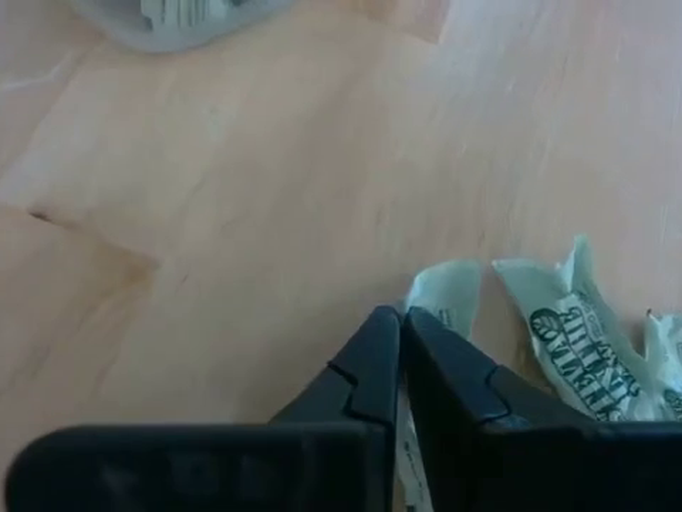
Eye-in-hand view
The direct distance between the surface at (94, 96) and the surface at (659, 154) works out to 164 millimeters.
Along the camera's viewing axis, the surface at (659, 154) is 138 millimeters out.
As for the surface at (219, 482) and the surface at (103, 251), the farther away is the surface at (103, 251).
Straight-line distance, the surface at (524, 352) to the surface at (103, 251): 103 millimeters.
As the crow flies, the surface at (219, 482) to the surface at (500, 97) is 134 millimeters.
